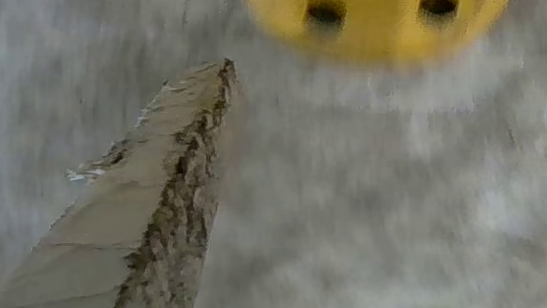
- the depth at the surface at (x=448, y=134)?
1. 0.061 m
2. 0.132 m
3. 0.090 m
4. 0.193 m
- 4
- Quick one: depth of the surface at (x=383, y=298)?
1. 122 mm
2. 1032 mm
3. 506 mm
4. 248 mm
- 4
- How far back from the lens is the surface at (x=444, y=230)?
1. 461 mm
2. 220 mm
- 2
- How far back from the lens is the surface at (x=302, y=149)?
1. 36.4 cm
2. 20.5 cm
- 2
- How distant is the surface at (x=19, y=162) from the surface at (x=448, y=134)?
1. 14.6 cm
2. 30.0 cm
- 1
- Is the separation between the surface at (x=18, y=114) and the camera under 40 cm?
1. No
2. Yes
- 2
